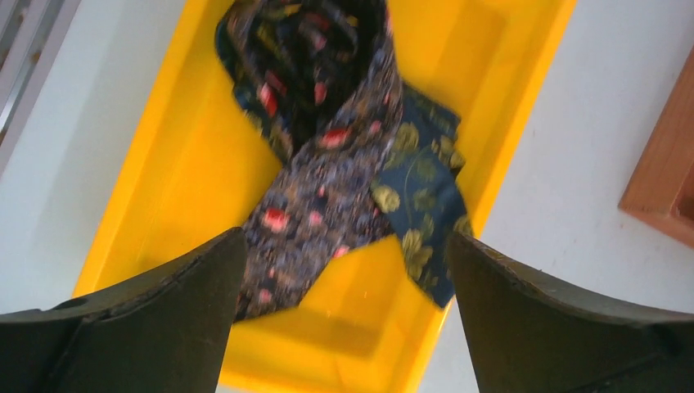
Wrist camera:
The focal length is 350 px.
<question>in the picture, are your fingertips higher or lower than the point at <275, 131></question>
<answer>The fingertips are lower in the picture.</answer>
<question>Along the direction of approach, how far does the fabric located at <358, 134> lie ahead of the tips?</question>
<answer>Around 0.113 m forward.</answer>
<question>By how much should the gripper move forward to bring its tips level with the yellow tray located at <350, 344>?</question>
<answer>0.018 m ahead.</answer>
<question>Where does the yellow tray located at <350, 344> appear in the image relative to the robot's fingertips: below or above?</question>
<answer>The yellow tray located at <350, 344> appears below the robot's fingertips in the image.</answer>
